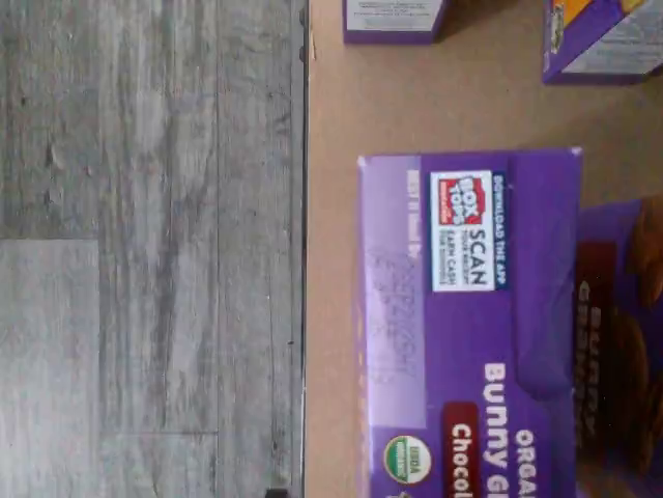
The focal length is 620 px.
Give me the depth of the spot at [311, 167]. Measure in cm. Just the number. Answer: 33.2
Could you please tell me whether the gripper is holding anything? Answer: No, the gripper doesn't appear to be holding anything in this view.
Is the purple box @ [467, 341] further back in the scene than the spot @ [332, 310]? Answer: no
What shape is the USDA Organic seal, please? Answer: The USDA Organic seal is round.
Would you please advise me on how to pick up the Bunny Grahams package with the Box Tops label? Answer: Please grip it gently by two opposite sides, as squeezing too hard could crush the package and break the snacks inside.
